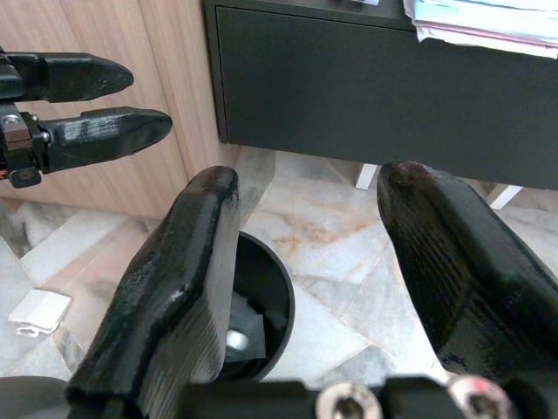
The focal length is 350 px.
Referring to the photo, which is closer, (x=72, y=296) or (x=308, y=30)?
(x=308, y=30)

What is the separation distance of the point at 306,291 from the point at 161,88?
57.9 cm

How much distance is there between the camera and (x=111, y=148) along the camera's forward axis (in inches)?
8.24

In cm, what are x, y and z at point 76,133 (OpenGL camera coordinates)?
(-10.8, 3.8, -19.3)

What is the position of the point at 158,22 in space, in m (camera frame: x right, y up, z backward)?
(-0.153, 0.234, -0.463)

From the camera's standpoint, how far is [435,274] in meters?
0.07

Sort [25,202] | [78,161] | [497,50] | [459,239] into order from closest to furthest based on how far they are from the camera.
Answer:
[459,239]
[78,161]
[497,50]
[25,202]

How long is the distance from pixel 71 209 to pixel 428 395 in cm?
112.4

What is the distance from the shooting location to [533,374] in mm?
61

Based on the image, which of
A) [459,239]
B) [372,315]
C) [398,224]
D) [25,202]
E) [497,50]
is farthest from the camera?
[25,202]

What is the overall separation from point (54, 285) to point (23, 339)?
5.12 inches

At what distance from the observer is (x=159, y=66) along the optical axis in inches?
19.53

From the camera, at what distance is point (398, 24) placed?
1.855ft

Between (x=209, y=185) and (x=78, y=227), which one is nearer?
(x=209, y=185)

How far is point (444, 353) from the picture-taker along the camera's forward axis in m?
0.07

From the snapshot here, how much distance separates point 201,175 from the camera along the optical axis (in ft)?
0.28

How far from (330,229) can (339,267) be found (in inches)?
4.43

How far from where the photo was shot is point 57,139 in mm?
188

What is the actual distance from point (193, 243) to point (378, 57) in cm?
63.3

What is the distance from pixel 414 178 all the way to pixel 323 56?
0.60m

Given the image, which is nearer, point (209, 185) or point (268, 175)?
point (209, 185)

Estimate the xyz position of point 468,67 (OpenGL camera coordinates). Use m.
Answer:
(0.324, 0.227, -0.595)

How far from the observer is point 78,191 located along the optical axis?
834 mm
